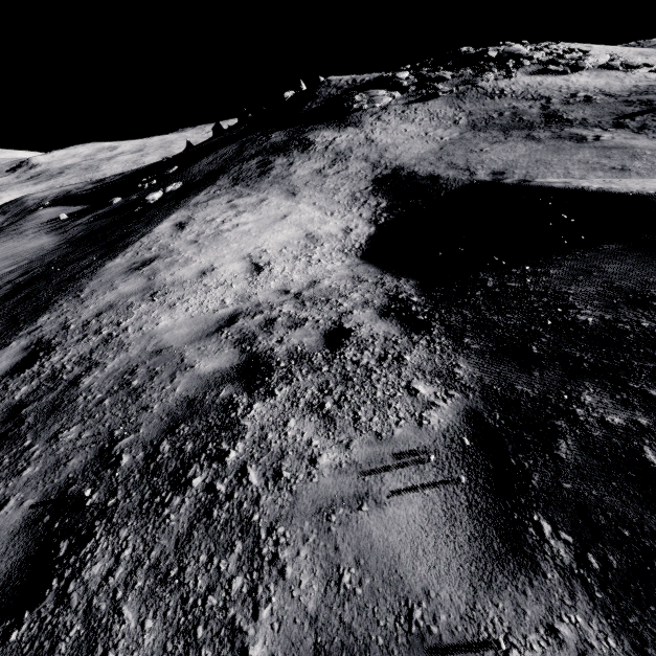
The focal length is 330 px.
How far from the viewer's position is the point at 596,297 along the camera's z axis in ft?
12.0

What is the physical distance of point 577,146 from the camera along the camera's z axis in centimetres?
1066

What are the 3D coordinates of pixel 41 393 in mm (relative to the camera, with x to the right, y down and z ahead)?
(-3765, 866, 4371)

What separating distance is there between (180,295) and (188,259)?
1.90m

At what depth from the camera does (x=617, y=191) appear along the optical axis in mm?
6074

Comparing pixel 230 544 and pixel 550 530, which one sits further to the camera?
pixel 230 544

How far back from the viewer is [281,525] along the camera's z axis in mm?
2067

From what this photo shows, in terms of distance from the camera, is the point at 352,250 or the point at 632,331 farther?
the point at 352,250

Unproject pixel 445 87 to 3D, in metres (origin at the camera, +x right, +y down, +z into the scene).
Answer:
(7.00, -14.39, 20.14)

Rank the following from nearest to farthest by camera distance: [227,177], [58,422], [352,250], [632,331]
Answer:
[632,331] < [58,422] < [352,250] < [227,177]

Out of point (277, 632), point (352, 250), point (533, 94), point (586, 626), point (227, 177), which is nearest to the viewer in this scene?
point (586, 626)

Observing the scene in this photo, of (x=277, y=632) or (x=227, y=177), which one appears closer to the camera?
(x=277, y=632)

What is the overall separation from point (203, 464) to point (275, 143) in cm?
2108

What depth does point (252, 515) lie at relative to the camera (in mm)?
2173

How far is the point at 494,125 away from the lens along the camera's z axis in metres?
15.3

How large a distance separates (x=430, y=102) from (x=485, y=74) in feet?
13.9

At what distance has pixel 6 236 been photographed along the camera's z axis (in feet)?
68.0

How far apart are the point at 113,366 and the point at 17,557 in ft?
8.35

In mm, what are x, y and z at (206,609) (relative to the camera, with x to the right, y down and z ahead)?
(-648, 1502, 1775)

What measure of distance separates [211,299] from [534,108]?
18.0 meters

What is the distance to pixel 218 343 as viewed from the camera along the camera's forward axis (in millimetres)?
4488

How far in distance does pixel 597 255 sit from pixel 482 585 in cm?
469

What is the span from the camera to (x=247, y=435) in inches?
110
